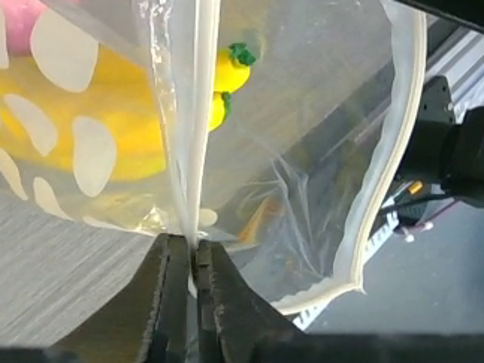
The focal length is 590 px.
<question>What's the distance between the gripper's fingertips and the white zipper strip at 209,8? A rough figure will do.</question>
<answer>Approximately 2 in.</answer>
